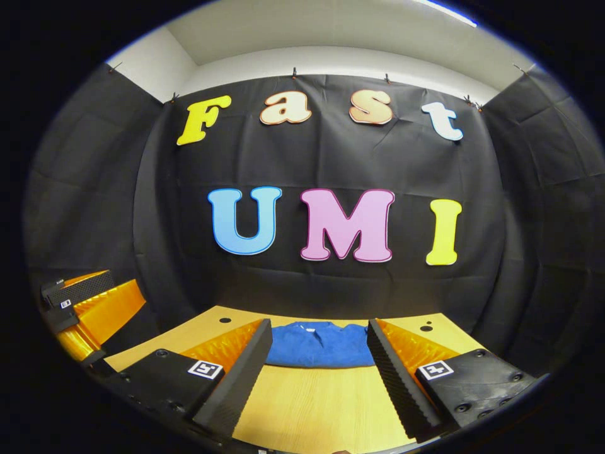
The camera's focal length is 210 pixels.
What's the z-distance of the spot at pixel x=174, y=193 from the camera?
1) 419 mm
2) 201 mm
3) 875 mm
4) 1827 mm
3)
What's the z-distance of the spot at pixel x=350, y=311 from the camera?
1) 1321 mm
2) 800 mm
2)
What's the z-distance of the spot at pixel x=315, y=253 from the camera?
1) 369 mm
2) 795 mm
2)
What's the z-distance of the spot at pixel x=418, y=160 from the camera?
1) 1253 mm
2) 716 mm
2)
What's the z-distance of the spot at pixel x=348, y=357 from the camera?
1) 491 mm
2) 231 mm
1)
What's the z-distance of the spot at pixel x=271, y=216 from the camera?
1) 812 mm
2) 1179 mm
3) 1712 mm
1)
